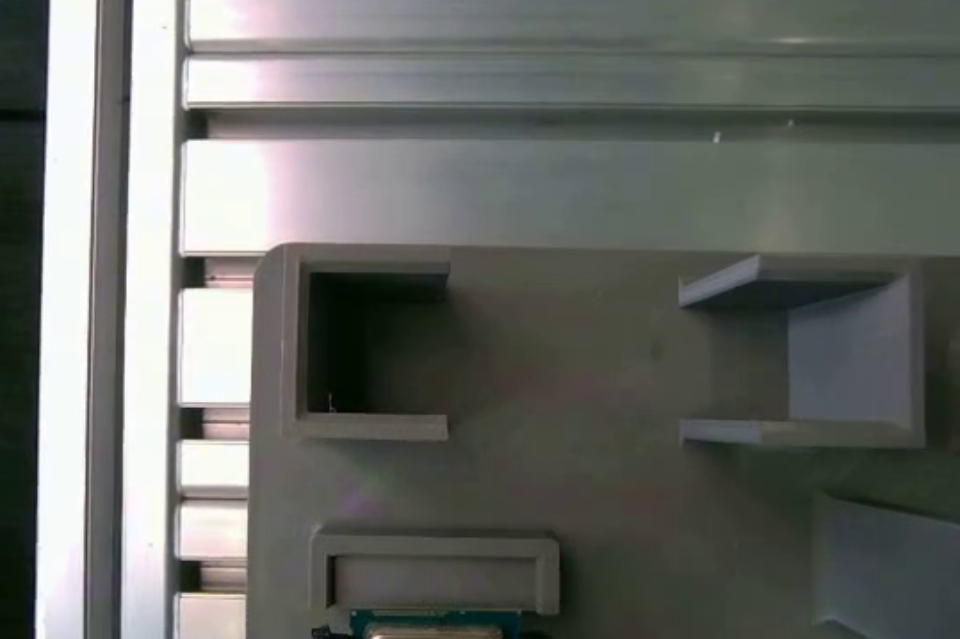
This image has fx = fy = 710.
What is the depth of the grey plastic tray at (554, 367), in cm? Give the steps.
True size ≈ 14.8 cm
Edges: (249, 510), (904, 527)
Apparent size = √((904 − 249)² + (527 − 510)²) = 655 px
Distance from the camera = focal length × true size / apparent size = 710 × 14.8 / 655 = 16.0 cm
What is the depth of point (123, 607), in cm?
18.4
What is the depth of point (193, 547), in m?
0.184
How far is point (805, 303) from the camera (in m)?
0.166
